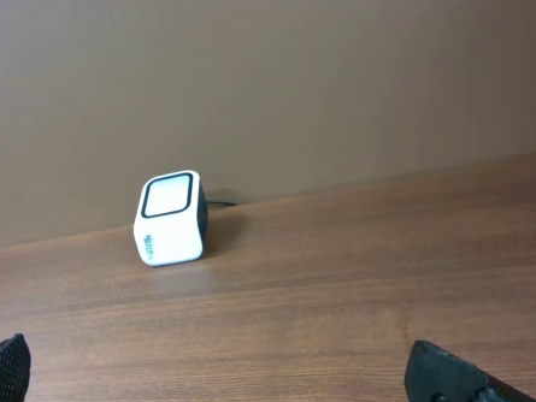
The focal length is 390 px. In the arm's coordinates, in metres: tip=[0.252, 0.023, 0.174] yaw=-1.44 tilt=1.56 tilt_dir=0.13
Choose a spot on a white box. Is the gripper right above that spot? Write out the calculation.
White box: at (170, 217)
Going straight down, the gripper lands: below the image
Gap right in the image ≈ -0.098 m
Gap up in the image ≈ 0.387 m
Image right, in the arm's axes = (cos(yaw), sin(yaw)) = (cos(-1.44), sin(-1.44)) = (0.130, -0.991)
Image up, in the arm's axes = (-sin(yaw), cos(yaw)) = (0.991, 0.130)
Move = gap right * image right + gap up * image up = -0.098 * (0.130, -0.991) + 0.387 * (0.991, 0.130) = (0.371, 0.147) m
Target = tip + move = (0.252, 0.023) + (0.371, 0.147) = (0.623, 0.170) m
Length of the move = sqrt(0.371^2 + 0.147^2) = 0.399 m
Lined up (within 0.02 m)? 0.399 >= 0.02, so no
